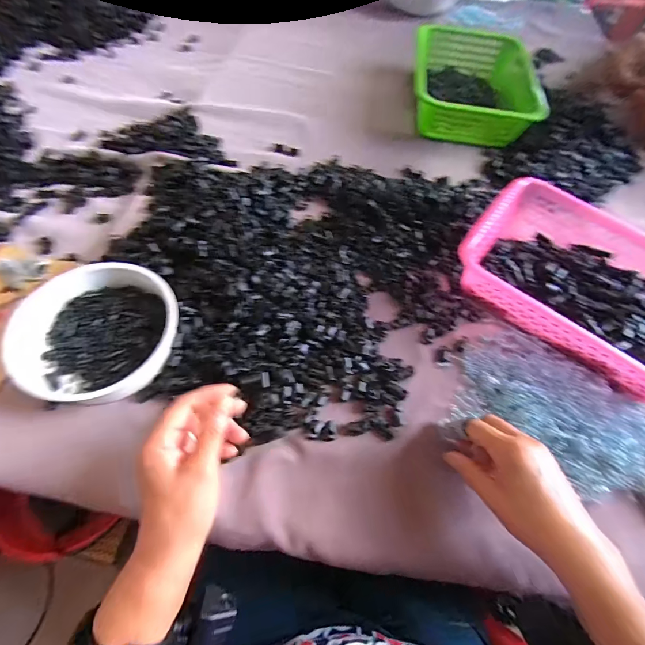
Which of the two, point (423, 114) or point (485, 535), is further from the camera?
point (423, 114)

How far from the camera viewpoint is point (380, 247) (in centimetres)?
48.3

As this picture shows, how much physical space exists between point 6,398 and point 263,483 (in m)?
0.296

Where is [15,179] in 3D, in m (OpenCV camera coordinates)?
(-0.482, -0.225, 0.536)

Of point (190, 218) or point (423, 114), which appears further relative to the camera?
point (423, 114)

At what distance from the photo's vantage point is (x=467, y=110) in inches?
23.60

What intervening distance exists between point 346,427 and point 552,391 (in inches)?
9.57

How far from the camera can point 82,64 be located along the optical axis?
0.722 m

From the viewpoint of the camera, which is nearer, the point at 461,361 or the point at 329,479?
the point at 329,479

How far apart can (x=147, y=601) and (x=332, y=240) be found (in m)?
0.420

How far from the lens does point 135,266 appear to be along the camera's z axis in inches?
16.06

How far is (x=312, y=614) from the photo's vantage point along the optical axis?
37.5 cm

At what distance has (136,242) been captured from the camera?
451 mm

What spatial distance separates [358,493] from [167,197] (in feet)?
1.509

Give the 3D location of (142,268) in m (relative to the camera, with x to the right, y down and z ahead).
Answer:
(-0.215, -0.064, 0.408)

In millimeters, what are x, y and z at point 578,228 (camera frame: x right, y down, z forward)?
(383, -141, 510)

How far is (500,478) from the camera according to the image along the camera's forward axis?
300 millimetres

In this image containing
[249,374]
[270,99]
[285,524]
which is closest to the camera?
[285,524]

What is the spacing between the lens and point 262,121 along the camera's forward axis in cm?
67.9

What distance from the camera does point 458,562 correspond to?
0.322 metres

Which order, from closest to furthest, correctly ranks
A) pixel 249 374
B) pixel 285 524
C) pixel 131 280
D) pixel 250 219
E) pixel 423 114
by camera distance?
pixel 285 524
pixel 249 374
pixel 131 280
pixel 250 219
pixel 423 114

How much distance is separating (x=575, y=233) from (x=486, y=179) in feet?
0.556

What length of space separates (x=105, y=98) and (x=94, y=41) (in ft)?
0.786
